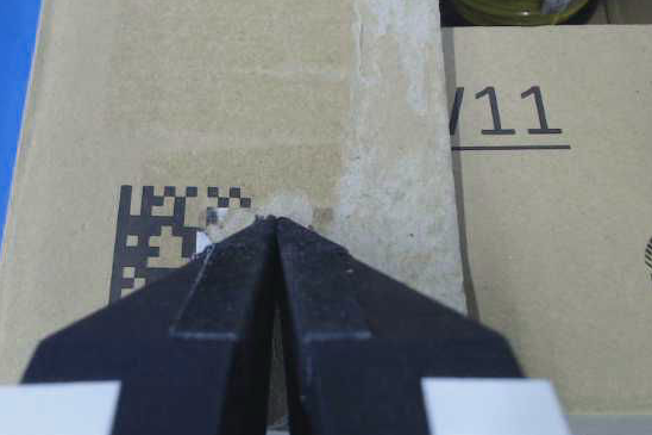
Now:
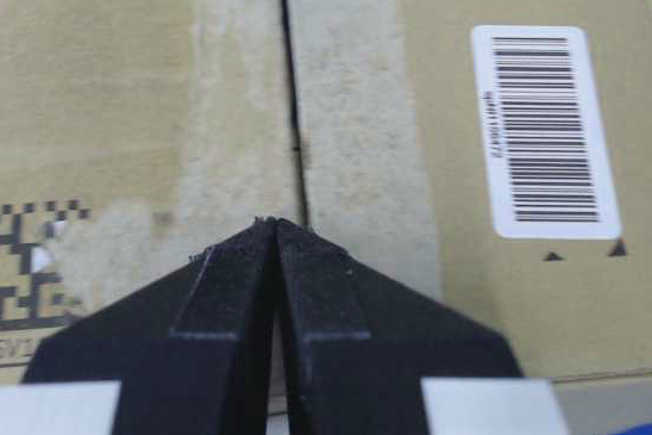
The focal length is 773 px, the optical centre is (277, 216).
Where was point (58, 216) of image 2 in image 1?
[220, 202]
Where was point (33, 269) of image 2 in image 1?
[199, 254]
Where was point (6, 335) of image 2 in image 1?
hidden
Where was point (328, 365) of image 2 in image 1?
on the gripper
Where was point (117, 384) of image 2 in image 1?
on the gripper
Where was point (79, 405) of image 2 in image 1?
on the gripper
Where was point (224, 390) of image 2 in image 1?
on the gripper
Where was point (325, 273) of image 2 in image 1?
on the gripper
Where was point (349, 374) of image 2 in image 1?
on the gripper
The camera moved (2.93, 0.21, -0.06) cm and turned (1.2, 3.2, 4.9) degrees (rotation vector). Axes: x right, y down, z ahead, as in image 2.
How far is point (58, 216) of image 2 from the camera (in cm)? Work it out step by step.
Match in image 1: (220, 202)
Lens distortion: small
Without the rotation = (220, 202) rotated by (-1.2, -3.2, -4.9) degrees = (176, 225)
Parallax in x = 176 - 58 = 118 px
Pixels from centre = 176 - 277 = -101 px
Depth = (focal length * move right - pixels from centre * move ahead) / parallax = (773 * 2.93 - (-101) * (-0.06)) / 118 = (2264.89 - 6.06) / 118 = 2258.83 / 118 = 19.1 cm
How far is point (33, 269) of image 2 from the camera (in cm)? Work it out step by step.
Match in image 1: (199, 254)
Lens distortion: small
Without the rotation = (199, 254) rotated by (-1.2, -3.2, -4.9) degrees = (159, 279)
Parallax in x = 159 - 33 = 126 px
Pixels from centre = 159 - 277 = -118 px
Depth = (focal length * move right - pixels from centre * move ahead) / parallax = (773 * 2.93 - (-118) * (-0.06)) / 126 = (2264.89 - 7.08) / 126 = 2257.81 / 126 = 17.9 cm
